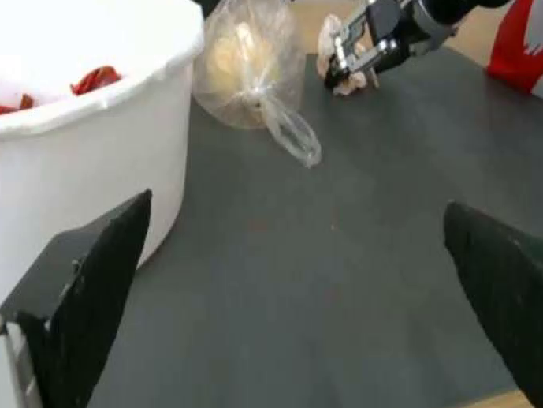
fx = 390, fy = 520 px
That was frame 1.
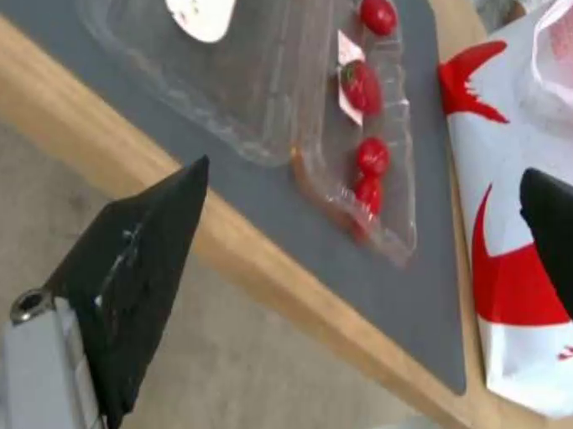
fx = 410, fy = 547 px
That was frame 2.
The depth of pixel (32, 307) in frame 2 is 8.1 centimeters.
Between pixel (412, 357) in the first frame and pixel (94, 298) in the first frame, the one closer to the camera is pixel (94, 298) in the first frame.
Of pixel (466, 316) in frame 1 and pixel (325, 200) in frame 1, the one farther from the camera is pixel (325, 200) in frame 1.
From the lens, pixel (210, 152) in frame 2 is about 19.2 centimeters away.
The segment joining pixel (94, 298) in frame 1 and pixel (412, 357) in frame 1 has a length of 15.2 centimeters.
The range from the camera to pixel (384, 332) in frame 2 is 26.1 centimeters.
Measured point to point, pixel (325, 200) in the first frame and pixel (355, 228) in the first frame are 3.0 centimeters apart.
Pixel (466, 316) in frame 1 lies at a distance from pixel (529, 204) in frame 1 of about 12.2 centimeters.
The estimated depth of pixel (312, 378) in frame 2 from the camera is 124.5 centimeters.
